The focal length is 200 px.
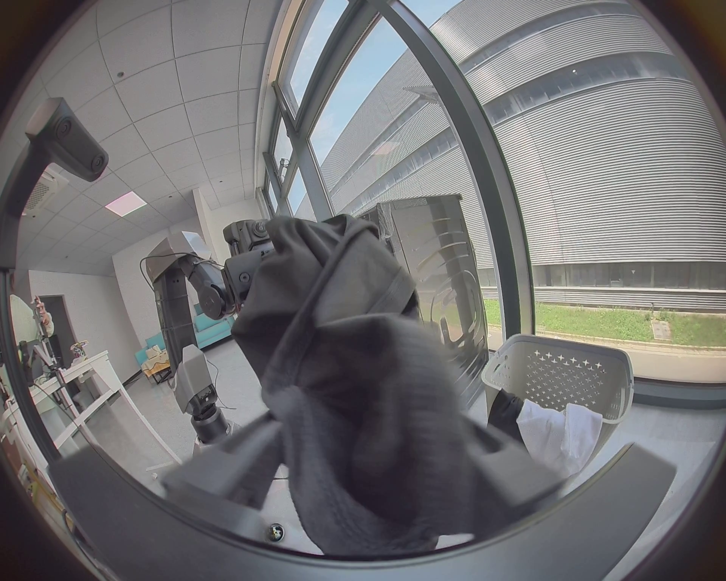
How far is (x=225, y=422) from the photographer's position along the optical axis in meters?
0.37

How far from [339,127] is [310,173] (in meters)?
0.63

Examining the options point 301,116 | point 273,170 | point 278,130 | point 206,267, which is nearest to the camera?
point 206,267

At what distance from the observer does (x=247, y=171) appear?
335.0 centimetres

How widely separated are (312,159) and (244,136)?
1.82 metres

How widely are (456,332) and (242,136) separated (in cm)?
377.2

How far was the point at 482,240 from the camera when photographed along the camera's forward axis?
719 mm

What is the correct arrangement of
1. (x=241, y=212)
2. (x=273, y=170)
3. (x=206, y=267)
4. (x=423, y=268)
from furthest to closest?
(x=241, y=212) > (x=273, y=170) > (x=423, y=268) > (x=206, y=267)

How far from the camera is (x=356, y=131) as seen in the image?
1152 mm

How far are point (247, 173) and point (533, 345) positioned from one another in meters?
4.91

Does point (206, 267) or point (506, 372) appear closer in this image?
point (206, 267)

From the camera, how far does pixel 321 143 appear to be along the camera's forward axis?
1.57 metres

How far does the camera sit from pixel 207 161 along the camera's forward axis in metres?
2.41

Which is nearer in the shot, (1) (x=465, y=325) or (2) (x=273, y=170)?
(1) (x=465, y=325)

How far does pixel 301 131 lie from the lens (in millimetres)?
1624

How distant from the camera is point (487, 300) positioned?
2.414 feet

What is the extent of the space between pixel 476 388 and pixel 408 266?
2.098 ft

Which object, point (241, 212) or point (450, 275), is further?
point (241, 212)

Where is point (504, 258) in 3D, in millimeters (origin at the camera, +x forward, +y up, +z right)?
(574, 106, 486)

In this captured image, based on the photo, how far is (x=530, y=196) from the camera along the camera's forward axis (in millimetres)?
549

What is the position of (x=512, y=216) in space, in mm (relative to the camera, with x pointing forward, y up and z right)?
(551, 257, 525)

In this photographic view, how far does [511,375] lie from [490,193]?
2.007ft

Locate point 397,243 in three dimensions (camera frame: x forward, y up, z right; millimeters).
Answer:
(459, 112, 85)
